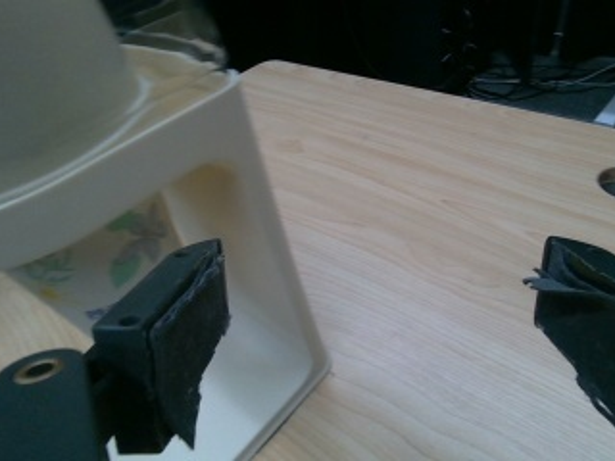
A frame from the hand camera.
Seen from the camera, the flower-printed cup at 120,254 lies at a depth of sixteen centimetres.
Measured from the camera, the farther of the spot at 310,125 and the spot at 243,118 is the spot at 310,125.
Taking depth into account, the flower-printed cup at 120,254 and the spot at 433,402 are eighteen centimetres apart.
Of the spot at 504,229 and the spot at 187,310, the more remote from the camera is the spot at 504,229.
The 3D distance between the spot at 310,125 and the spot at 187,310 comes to forty-five centimetres.
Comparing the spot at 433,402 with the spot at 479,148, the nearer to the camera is the spot at 433,402.
